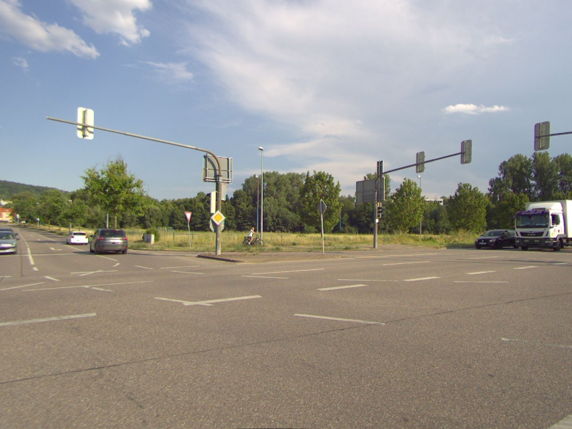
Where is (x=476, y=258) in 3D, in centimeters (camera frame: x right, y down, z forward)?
(804, 181, 1522)

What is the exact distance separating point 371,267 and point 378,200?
625 inches

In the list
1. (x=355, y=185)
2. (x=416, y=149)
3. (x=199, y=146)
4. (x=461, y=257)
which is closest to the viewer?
(x=461, y=257)

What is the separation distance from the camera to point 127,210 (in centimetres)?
4104

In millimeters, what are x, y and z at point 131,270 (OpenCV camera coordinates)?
(-5081, 1763, 11385)

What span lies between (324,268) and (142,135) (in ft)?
36.6

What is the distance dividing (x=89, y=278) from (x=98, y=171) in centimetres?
2977

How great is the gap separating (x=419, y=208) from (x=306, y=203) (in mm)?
18858

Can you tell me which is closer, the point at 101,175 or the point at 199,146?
the point at 199,146

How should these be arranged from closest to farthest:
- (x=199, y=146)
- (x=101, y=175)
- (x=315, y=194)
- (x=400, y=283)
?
(x=400, y=283) → (x=199, y=146) → (x=101, y=175) → (x=315, y=194)

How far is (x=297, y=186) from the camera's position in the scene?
143ft

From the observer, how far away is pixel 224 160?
19347mm

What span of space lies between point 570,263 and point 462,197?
48.7 m

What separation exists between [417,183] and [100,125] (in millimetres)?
44174

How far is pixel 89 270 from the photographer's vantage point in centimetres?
1135

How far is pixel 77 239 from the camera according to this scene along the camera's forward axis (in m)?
35.3

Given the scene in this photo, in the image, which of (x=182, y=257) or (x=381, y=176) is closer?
(x=182, y=257)

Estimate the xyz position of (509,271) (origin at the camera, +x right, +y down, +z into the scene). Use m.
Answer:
(6.81, 1.66, 10.99)

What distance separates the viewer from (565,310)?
5.95 m

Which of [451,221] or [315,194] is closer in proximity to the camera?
[315,194]

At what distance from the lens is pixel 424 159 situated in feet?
76.9

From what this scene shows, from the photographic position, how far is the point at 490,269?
11495 mm

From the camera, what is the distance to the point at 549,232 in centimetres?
2447
